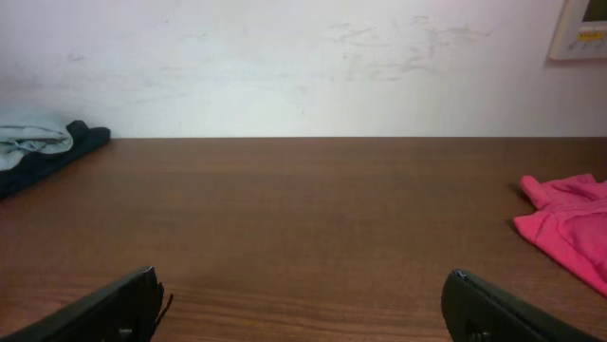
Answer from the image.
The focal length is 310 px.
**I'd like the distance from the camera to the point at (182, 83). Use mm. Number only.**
615

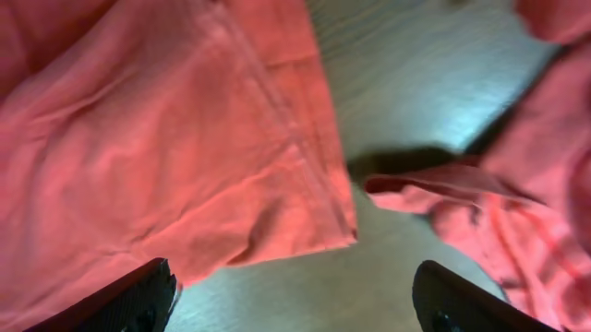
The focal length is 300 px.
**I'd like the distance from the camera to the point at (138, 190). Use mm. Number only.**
216

